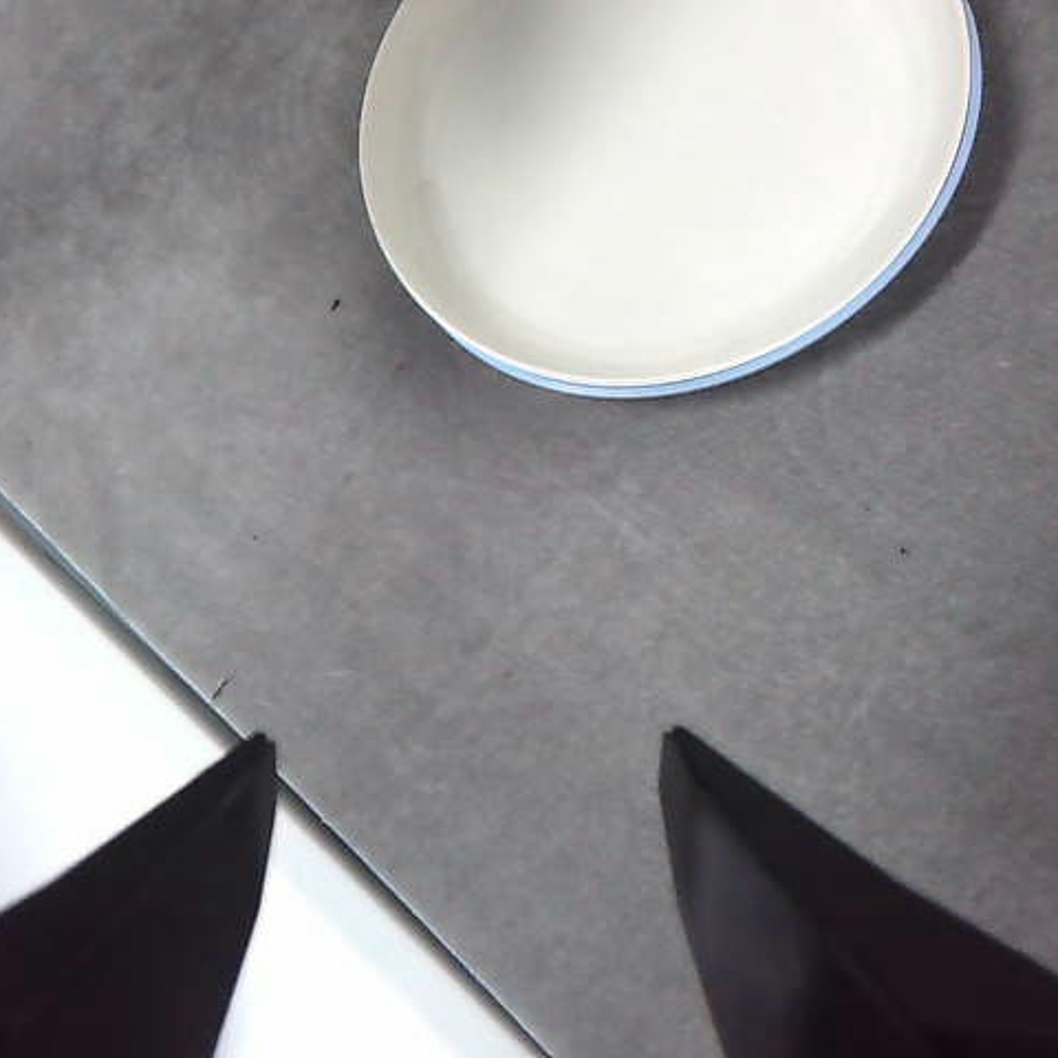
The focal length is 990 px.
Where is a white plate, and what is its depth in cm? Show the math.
Pixel: (668, 179)
Opposite edges: (364, 199), (951, 199)
Apparent span = 951 - 364 = 587 px
True span ≈ 19.8 cm
Distance = focal length × true span / apparent span = 990 × 19.8 / 587 = 33.4 cm
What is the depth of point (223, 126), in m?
0.44
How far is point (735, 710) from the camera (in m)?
0.31
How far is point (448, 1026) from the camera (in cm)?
31.5
